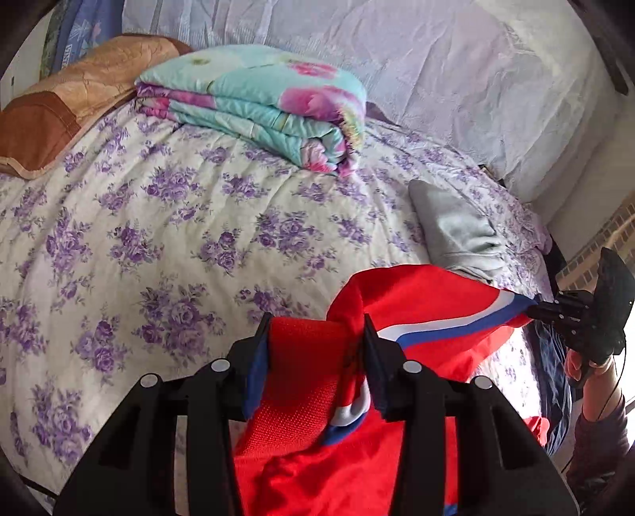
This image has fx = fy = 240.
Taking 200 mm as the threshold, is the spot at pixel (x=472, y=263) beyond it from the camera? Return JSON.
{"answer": true}

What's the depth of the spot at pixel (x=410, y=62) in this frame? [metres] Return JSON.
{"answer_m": 0.501}

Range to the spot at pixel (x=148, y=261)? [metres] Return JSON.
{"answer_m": 0.193}

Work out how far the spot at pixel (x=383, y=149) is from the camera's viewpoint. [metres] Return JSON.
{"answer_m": 0.593}

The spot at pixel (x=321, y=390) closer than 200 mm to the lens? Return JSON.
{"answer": true}

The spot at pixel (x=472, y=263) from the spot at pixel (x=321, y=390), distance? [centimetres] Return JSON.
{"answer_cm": 40.1}

